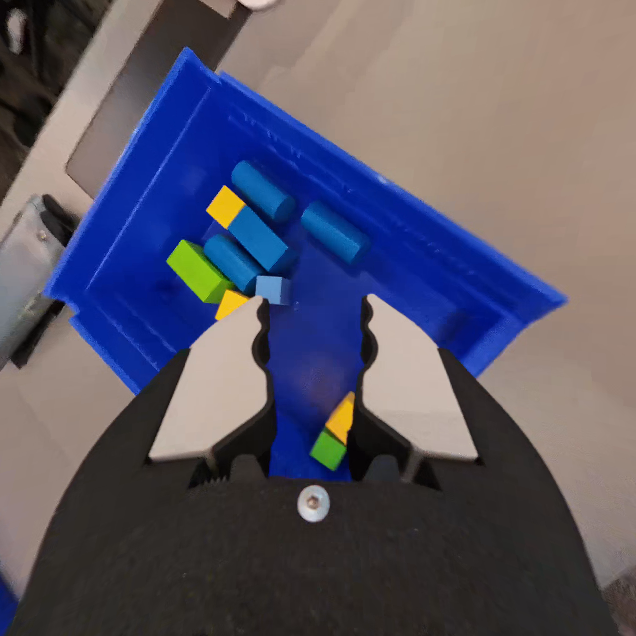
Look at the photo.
How far is it from the spot at x=362, y=516 over to the blue bin located at x=447, y=247? Roughly is fine. They're about 153 mm apart.
Can you tell if the spot at x=263, y=464 is closer to the camera than the blue bin located at x=447, y=247? No
What depth does the camera see the spot at x=113, y=287 at? Roughly is fine. I'd say 249 mm.
What distance is the spot at x=264, y=277 from the camera at? Roughly is fine. About 245 mm.
Check whether the distance from the camera to the spot at x=362, y=516 exceeds 60 mm. No
How far from the camera would you say the spot at x=533, y=104 is? Roughly is fine. 220 mm from the camera.
Can you see whether the spot at x=53, y=369 or the spot at x=357, y=263 is farther from the camera? The spot at x=53, y=369 is further away.
